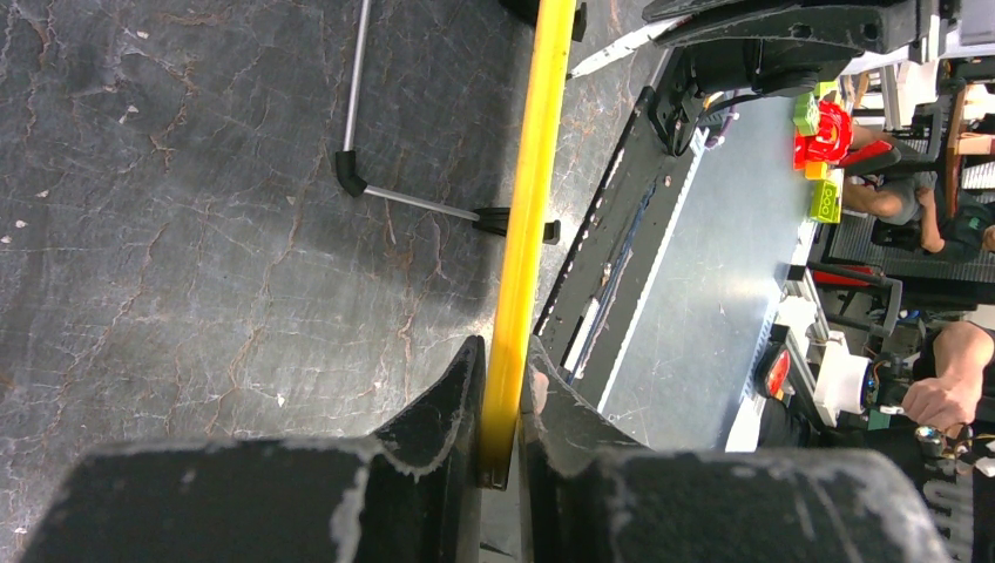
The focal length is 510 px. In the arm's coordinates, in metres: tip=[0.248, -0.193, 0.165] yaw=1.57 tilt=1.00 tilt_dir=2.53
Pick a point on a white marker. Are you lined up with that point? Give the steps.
White marker: at (634, 40)
Spot straight below the gripper: (296, 291)
Gap right in the picture ≈ 0.154 m
Gap up in the picture ≈ 0.136 m
Picture right, in the arm's axes = (cos(yaw), sin(yaw)) = (cos(1.57), sin(1.57)) = (0.001, 1.000)
Picture up, in the arm's axes = (-sin(yaw), cos(yaw)) = (-1.000, 0.001)
Move = gap right * picture right + gap up * picture up = 0.154 * (0.001, 1.000) + 0.136 * (-1.000, 0.001) = (-0.136, 0.154) m
Target = tip + move = (0.248, -0.193) + (-0.136, 0.154) = (0.112, -0.039) m
Length of the move = sqrt((-0.136)^2 + 0.154^2) = 0.205 m
Lined up (within 0.02 m)? 0.205 >= 0.02, so no
